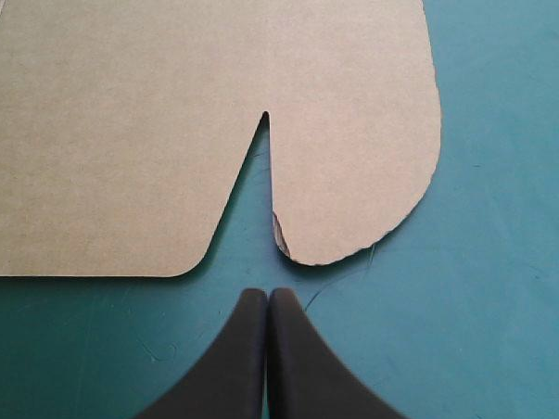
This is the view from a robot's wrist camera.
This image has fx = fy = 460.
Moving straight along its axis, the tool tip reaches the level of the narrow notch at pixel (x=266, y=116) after 15.5 cm.
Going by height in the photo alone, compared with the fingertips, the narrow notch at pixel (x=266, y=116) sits higher.
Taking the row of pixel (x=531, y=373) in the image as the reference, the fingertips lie above it.
